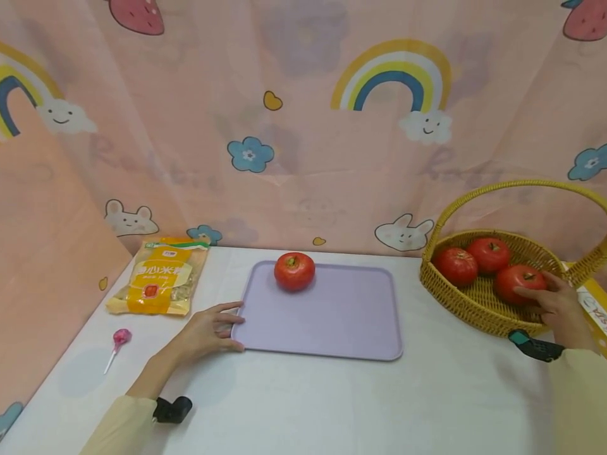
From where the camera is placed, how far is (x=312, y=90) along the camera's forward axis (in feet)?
1.584

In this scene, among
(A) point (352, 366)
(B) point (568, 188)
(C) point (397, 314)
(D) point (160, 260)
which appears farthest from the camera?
(D) point (160, 260)

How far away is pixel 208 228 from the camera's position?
28.51 inches

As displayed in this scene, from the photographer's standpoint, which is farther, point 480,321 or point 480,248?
point 480,248

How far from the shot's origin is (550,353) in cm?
39.5

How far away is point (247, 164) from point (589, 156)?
617mm

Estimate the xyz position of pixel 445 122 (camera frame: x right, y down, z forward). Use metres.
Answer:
(0.236, -0.194, 0.503)

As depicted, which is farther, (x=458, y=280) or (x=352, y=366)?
(x=458, y=280)

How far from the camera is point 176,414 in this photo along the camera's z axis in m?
0.422

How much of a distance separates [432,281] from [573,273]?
23.9 cm

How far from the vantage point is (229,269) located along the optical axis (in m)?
0.684

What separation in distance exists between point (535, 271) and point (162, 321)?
70.3cm

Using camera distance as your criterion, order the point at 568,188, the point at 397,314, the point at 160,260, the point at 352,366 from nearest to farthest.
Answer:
the point at 568,188
the point at 352,366
the point at 397,314
the point at 160,260

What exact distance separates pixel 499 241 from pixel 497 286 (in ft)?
0.339

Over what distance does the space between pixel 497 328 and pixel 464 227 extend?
239mm

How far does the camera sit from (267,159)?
0.573 meters

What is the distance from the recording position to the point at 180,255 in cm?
68.2

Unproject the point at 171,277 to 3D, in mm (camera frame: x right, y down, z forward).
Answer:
(-262, 110, 610)

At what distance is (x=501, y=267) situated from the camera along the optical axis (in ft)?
2.002

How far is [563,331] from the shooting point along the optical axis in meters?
0.413

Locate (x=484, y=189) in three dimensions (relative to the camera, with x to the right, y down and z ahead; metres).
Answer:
(0.279, -0.065, 0.466)

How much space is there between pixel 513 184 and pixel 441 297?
267mm

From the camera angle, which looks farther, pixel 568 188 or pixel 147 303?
pixel 147 303
